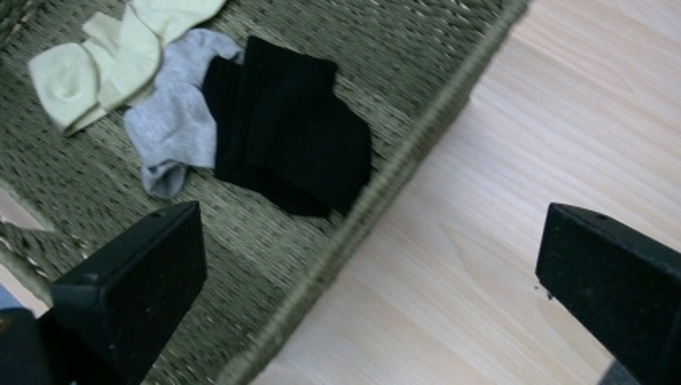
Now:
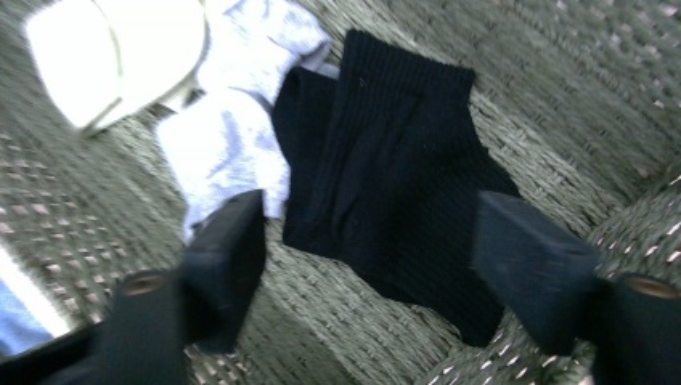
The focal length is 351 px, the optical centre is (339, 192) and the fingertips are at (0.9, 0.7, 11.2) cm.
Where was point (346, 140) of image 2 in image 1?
[250, 101]
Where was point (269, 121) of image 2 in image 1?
[202, 96]
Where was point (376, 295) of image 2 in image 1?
[287, 219]
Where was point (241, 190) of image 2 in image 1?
[184, 149]
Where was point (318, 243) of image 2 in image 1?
[239, 174]
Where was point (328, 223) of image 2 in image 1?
[243, 156]
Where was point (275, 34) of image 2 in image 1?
[208, 52]
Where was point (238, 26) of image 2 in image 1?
[183, 50]
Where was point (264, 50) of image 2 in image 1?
[200, 61]
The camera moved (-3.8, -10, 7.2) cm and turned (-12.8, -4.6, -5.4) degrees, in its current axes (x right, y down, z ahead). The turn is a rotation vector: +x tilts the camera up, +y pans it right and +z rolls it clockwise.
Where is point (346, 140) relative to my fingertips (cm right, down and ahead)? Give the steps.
In image 1: (250, 101)
Lens distortion: small
Without the rotation = (250, 101) rotated by (12.8, 4.6, 5.4) degrees = (286, 5)
Disparity in y = 5 - 140 = -135 px
Pixels from centre = 5 - 192 = -187 px
Depth = (focal length * move down - pixels from centre * move ahead) / disparity = (351 * (-10) - (-187) * 7.2) / (-135) = (-3510 - (-1346.4)) / (-135) = -2163.6 / (-135) = 16.0 cm
Right of the camera = (x - centre x) * depth / focal length = (346 - 339) * 16.0 / 351 = 0.3 cm
Down from the camera = (y - centre y) * depth / focal length = (140 - 192) * 16.0 / 351 = -2.4 cm
From the fingertips = (right, down, depth) - fingertips = (0.3, -2.4, 16.0) - (0.9, 0.7, 11.2) = (-0.6, -3.1, 4.8) cm
Between the fingers? no
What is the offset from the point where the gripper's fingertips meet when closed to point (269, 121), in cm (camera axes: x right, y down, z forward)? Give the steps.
In image 1: (202, 96)
Lens distortion: small
Without the rotation = (202, 96) rotated by (12.8, 4.6, 5.4) degrees = (236, -4)
Disparity in y = -4 - 121 = -125 px
Pixels from centre = -4 - 192 = -196 px
Depth = (focal length * move down - pixels from centre * move ahead) / disparity = (351 * (-10) - (-196) * 7.2) / (-125) = (-3510 - (-1411.2)) / (-125) = -2098.8 / (-125) = 16.8 cm
Right of the camera = (x - centre x) * depth / focal length = (269 - 339) * 16.8 / 351 = -3.4 cm
Down from the camera = (y - centre y) * depth / focal length = (121 - 192) * 16.8 / 351 = -3.4 cm
From the fingertips = (right, down, depth) - fingertips = (-3.4, -3.4, 16.8) - (0.9, 0.7, 11.2) = (-4.3, -4.1, 5.6) cm
Between the fingers? no
